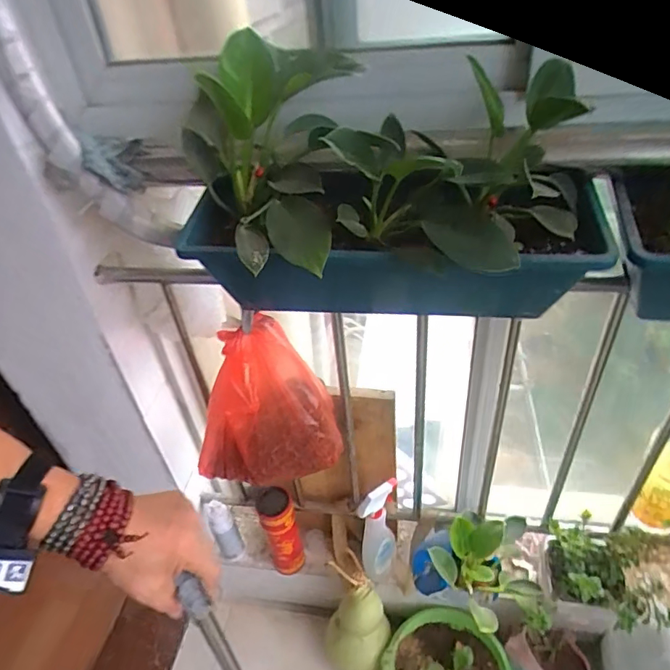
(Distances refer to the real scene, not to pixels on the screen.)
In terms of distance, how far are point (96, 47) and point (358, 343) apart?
169.0 cm

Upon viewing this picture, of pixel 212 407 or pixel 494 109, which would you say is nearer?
pixel 494 109

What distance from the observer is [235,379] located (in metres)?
0.740

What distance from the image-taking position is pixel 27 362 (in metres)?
0.878

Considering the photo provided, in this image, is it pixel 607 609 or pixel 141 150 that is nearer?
pixel 141 150

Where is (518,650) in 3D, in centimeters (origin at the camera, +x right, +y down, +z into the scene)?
(38.8, 66.8, 103.8)

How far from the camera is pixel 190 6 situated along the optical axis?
0.693m

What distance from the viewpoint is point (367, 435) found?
0.974 m

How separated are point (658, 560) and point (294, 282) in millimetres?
1145

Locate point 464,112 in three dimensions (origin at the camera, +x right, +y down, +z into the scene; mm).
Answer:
(168, -289, 636)

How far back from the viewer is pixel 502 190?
1.768 feet

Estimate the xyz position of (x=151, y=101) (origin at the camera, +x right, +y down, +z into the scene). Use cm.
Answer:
(-24.5, -31.3, 65.7)

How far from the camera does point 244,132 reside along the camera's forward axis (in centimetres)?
46.8

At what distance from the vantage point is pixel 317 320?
3.325ft

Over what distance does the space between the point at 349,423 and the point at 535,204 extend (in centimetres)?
56.6

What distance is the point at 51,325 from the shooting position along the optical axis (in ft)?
2.669

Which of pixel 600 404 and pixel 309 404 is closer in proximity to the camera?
pixel 309 404

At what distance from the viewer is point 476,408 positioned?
1.009 m

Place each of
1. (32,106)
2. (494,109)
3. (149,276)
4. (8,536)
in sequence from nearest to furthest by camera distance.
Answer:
(8,536) < (494,109) < (32,106) < (149,276)

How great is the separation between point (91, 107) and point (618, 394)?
1096mm

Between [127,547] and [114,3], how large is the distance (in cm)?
77.2

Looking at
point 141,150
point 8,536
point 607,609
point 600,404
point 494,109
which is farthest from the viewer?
point 600,404

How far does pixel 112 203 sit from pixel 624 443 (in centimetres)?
111.3
